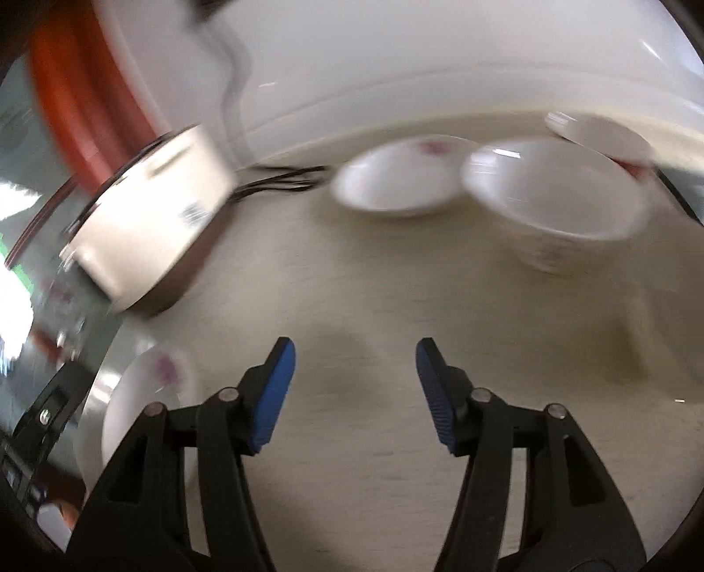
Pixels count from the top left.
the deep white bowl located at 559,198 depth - 0.147 meters
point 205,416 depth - 0.061 meters
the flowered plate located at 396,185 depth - 0.278 meters
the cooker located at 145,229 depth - 0.231 meters
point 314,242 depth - 0.260 meters
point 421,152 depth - 0.292 meters
